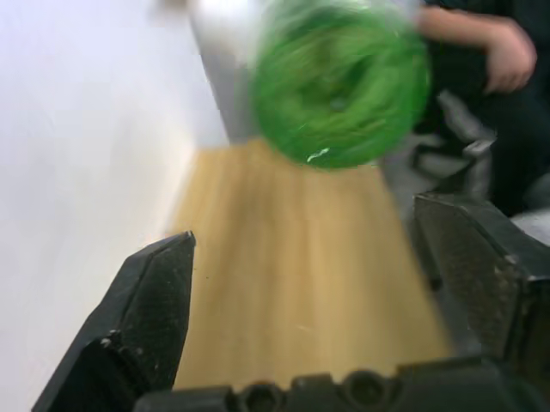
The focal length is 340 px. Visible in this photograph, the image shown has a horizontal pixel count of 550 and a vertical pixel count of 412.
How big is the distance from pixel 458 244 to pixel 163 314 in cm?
6.9

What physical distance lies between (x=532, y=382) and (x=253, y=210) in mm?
424

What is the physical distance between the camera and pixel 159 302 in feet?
0.248

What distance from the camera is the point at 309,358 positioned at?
0.315 meters

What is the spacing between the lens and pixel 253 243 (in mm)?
432

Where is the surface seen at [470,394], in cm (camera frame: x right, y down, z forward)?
(3.1, 3.0, 5.4)

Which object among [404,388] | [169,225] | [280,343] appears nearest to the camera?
[404,388]

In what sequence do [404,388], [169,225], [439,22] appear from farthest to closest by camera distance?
[439,22] → [169,225] → [404,388]

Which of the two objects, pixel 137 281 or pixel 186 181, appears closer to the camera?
pixel 137 281

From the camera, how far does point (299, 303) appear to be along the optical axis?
0.361 meters

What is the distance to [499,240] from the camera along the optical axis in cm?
6.8

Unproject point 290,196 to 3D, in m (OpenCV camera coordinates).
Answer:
(0.021, -0.014, 0.504)

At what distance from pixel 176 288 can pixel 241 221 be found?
37.8 centimetres

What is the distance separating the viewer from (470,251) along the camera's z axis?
73mm

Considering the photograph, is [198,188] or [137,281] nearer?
[137,281]

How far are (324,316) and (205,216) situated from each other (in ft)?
0.719

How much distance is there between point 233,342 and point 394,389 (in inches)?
11.70

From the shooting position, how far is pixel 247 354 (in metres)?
0.319

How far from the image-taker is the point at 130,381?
6.5 centimetres

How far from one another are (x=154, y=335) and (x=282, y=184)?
18.11 inches

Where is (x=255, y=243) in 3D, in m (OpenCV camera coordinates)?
(-0.026, 0.048, 0.432)

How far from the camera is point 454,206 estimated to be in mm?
82

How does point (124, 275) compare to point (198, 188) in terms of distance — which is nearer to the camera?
point (124, 275)
